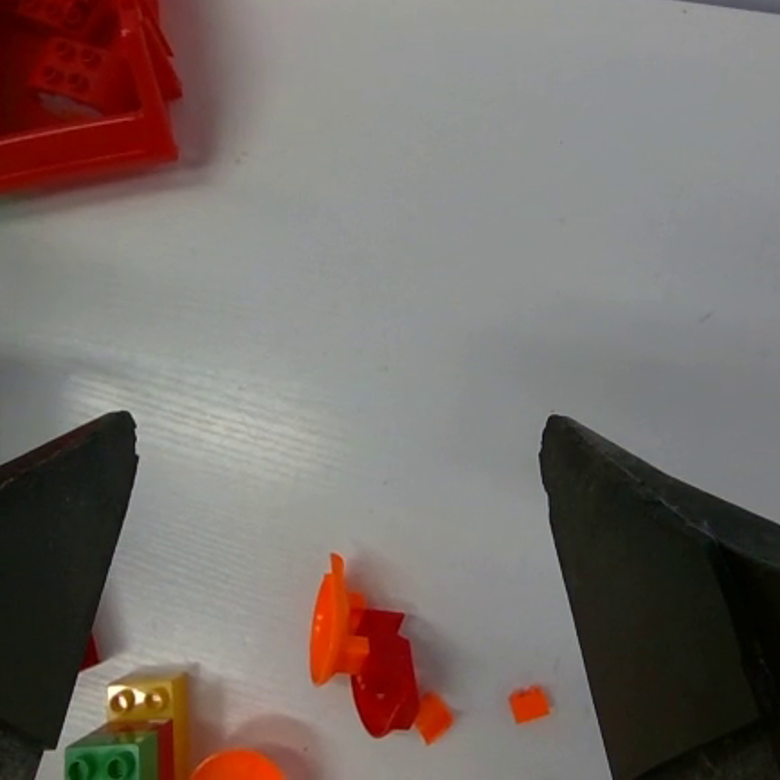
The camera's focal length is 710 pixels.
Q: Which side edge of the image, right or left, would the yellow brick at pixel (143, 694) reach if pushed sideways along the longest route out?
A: Right
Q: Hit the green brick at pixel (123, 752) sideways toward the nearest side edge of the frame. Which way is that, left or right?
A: Left
